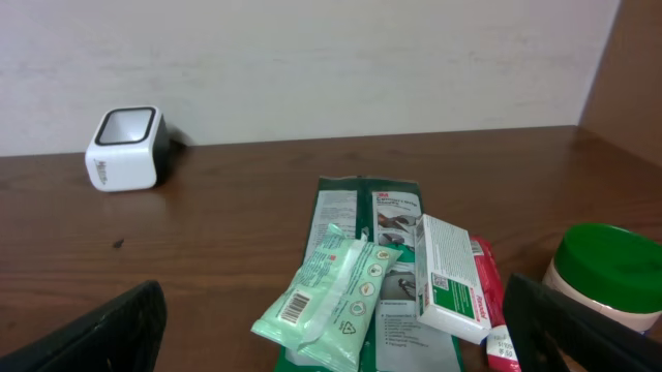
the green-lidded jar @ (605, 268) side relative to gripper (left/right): right
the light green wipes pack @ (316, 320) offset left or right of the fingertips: 0.010 m to the left
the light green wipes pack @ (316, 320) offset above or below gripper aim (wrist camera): 0.126 m down
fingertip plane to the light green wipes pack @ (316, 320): 0.114 m
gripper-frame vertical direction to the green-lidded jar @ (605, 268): down
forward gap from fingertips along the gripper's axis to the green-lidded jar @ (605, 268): 0.110 m
